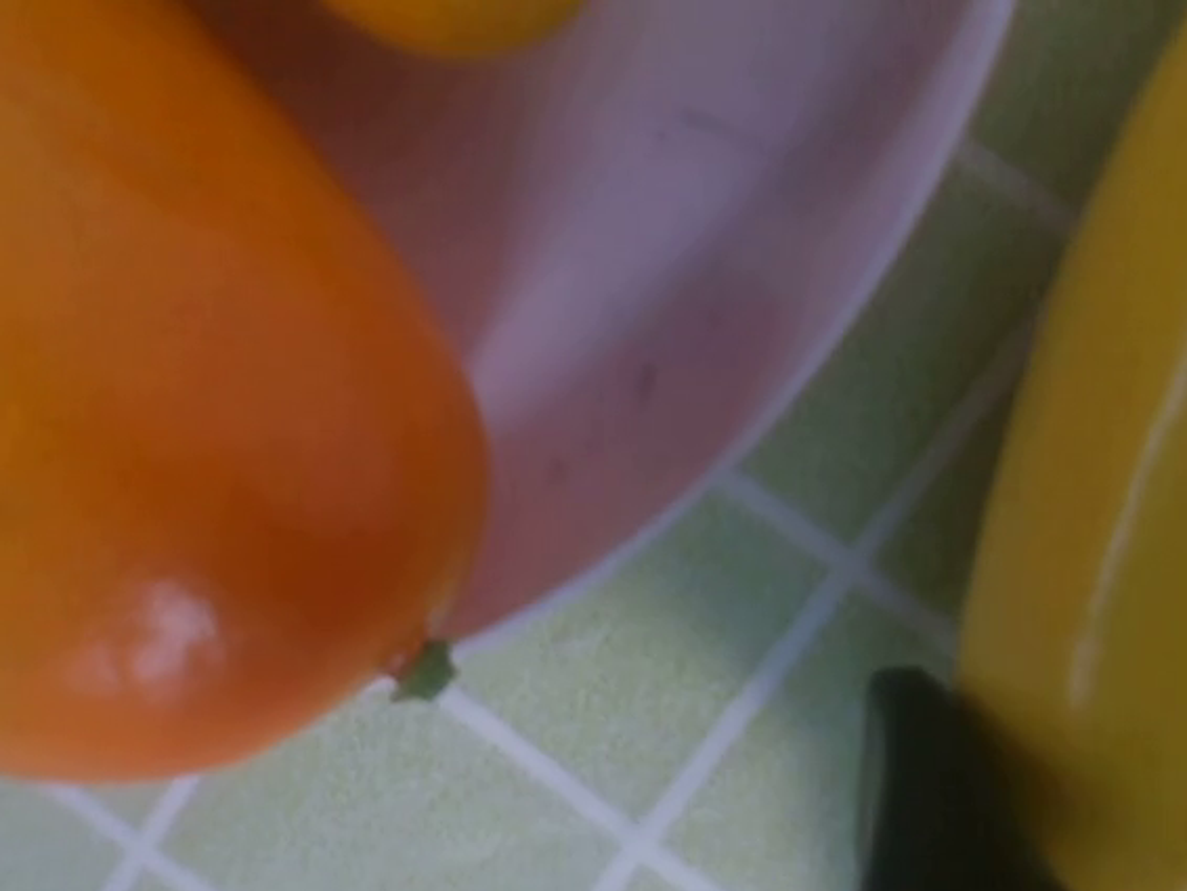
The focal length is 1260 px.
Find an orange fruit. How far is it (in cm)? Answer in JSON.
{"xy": [191, 420], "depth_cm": 9.4}
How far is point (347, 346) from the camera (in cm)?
10.0
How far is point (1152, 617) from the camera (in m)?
0.104
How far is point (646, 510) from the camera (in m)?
0.130
